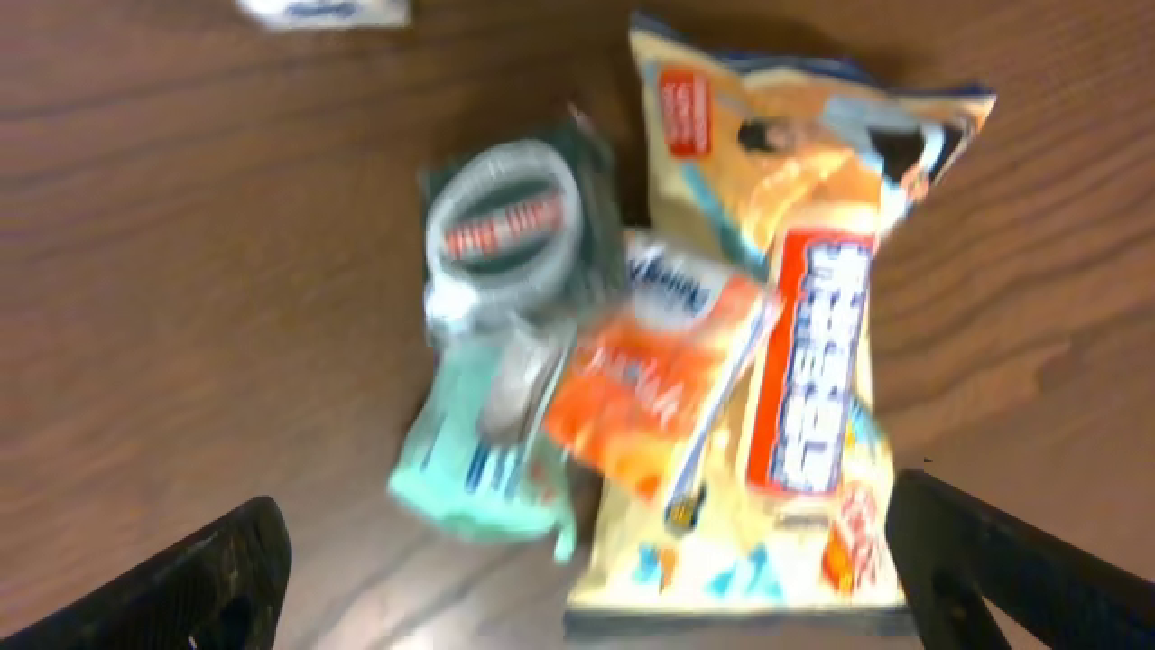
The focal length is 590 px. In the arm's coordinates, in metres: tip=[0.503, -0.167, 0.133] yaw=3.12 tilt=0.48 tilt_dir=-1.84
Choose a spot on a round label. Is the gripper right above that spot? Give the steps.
Round label: pixel (515, 226)
Where the gripper would land: (535, 436)
Gap right in the image: about -0.007 m
Gap up in the image: about 0.067 m
Image right, in the arm's axes = (cos(yaw), sin(yaw)) = (cos(3.12), sin(3.12)) = (-1.000, 0.022)
Image up, in the arm's axes = (-sin(yaw), cos(yaw)) = (-0.022, -1.000)
Move = gap right * image right + gap up * image up = -0.007 * (-1.000, 0.022) + 0.067 * (-0.022, -1.000) = (0.006, -0.067) m
Target = tip + move = (0.503, -0.167) + (0.006, -0.067) = (0.509, -0.234) m
Length of the move = sqrt(0.006^2 + (-0.067)^2) = 0.067 m
Lined up (within 0.02 m)? 0.067 >= 0.02, so no
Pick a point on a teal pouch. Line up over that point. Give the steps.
Teal pouch: pixel (473, 461)
Where the gripper would land: (535, 436)
Gap right in the image: about -0.020 m
Gap up in the image: about -0.008 m
Image right, in the arm's axes = (cos(yaw), sin(yaw)) = (cos(3.12), sin(3.12)) = (-1.000, 0.022)
Image up, in the arm's axes = (-sin(yaw), cos(yaw)) = (-0.022, -1.000)
Move = gap right * image right + gap up * image up = -0.020 * (-1.000, 0.022) + (-0.008) * (-0.022, -1.000) = (0.020, 0.008) m
Target = tip + move = (0.503, -0.167) + (0.020, 0.008) = (0.523, -0.159) m
Length of the move = sqrt(0.020^2 + 0.008^2) = 0.022 m
Lined up before the move (within 0.02 m)? 0.022 >= 0.02, so no
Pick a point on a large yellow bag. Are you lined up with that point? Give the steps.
Large yellow bag: pixel (794, 163)
Where the gripper would land: (535, 436)
Gap right in the image: about 0.071 m
Gap up in the image: about 0.084 m
Image right, in the arm's axes = (cos(yaw), sin(yaw)) = (cos(3.12), sin(3.12)) = (-1.000, 0.022)
Image up, in the arm's axes = (-sin(yaw), cos(yaw)) = (-0.022, -1.000)
Move = gap right * image right + gap up * image up = 0.071 * (-1.000, 0.022) + 0.084 * (-0.022, -1.000) = (-0.073, -0.082) m
Target = tip + move = (0.503, -0.167) + (-0.073, -0.082) = (0.430, -0.249) m
Length of the move = sqrt((-0.073)^2 + (-0.082)^2) = 0.110 m
Lined up (within 0.02 m)? 0.110 >= 0.02, so no
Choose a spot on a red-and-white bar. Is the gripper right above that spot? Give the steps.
Red-and-white bar: pixel (816, 362)
Where the gripper would land: (535, 436)
Gap right in the image: about 0.081 m
Gap up in the image: about 0.026 m
Image right, in the arm's axes = (cos(yaw), sin(yaw)) = (cos(3.12), sin(3.12)) = (-1.000, 0.022)
Image up, in the arm's axes = (-sin(yaw), cos(yaw)) = (-0.022, -1.000)
Move = gap right * image right + gap up * image up = 0.081 * (-1.000, 0.022) + 0.026 * (-0.022, -1.000) = (-0.082, -0.024) m
Target = tip + move = (0.503, -0.167) + (-0.082, -0.024) = (0.421, -0.191) m
Length of the move = sqrt((-0.082)^2 + (-0.024)^2) = 0.085 m
Lined up (within 0.02 m)? 0.085 >= 0.02, so no
